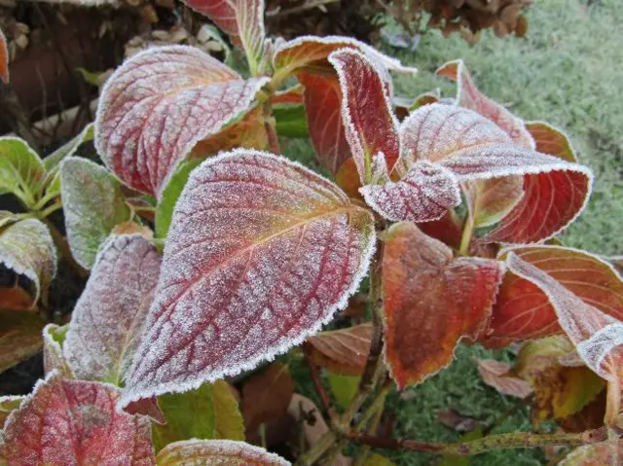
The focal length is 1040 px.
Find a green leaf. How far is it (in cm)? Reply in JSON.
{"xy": [90, 206], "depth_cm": 60.6}
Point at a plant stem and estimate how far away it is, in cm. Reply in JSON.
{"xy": [484, 443], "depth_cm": 52.5}
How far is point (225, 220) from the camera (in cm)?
43.2
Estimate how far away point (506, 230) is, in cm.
58.0
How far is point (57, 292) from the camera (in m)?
0.79
